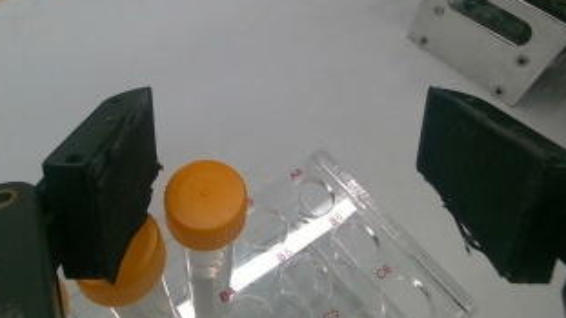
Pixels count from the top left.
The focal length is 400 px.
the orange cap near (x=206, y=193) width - 20 mm.
